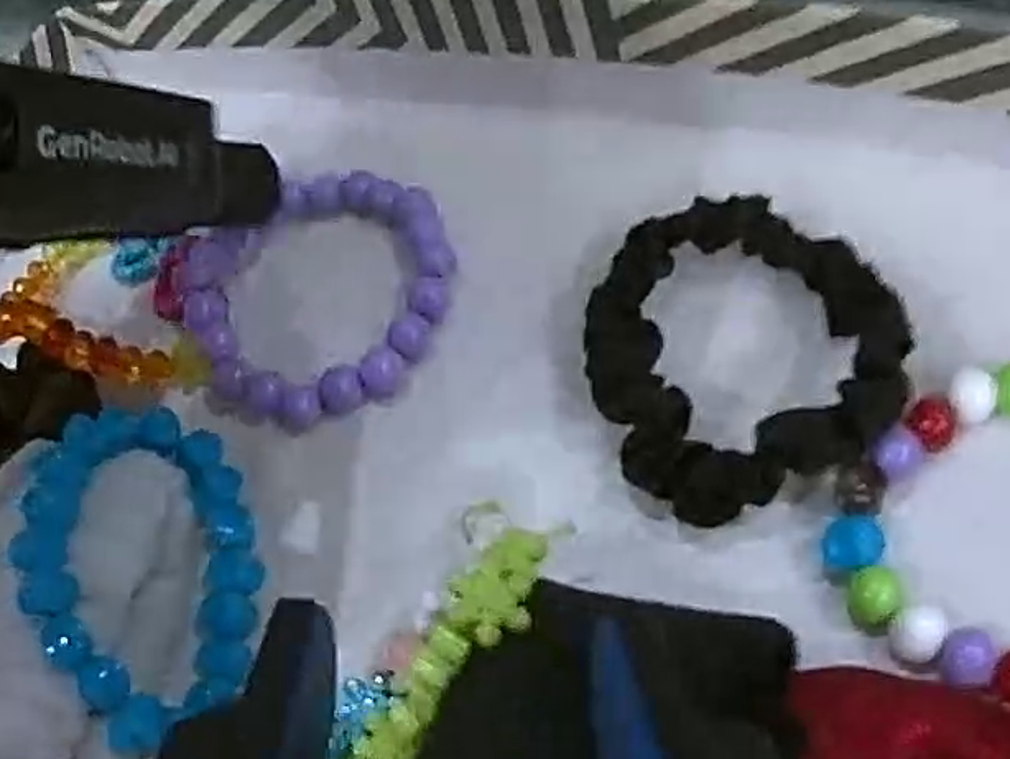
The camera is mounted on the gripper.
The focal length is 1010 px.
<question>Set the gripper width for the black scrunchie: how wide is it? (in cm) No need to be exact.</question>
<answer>5 cm</answer>
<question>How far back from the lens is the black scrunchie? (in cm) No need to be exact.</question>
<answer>16 cm</answer>
